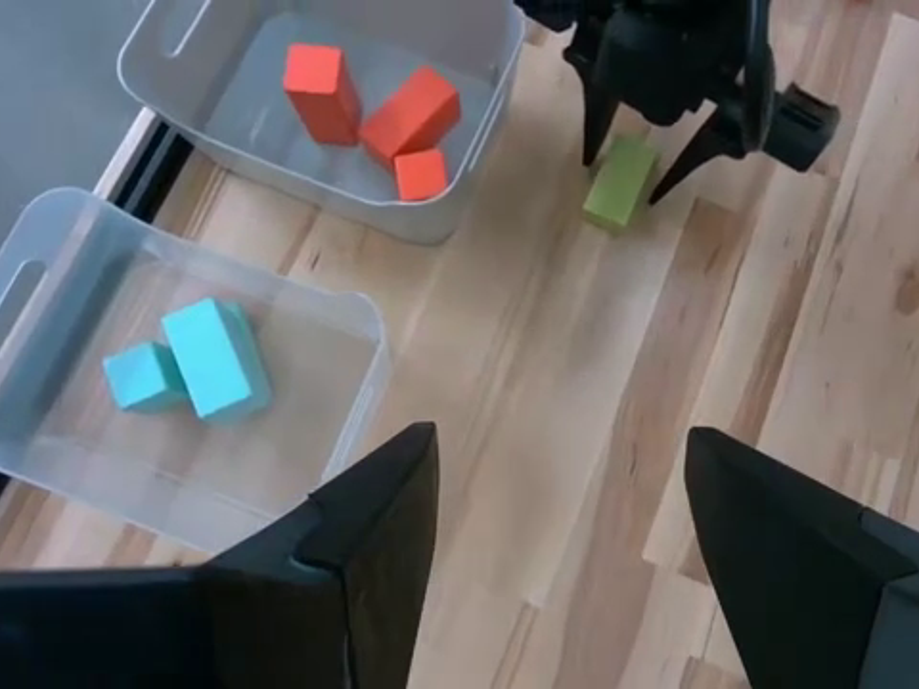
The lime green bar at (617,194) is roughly 3.2cm across.
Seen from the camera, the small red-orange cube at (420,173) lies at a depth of 36.9cm.
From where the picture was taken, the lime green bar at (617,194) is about 39.1cm away.
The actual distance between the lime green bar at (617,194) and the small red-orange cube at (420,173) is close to 12.3cm.
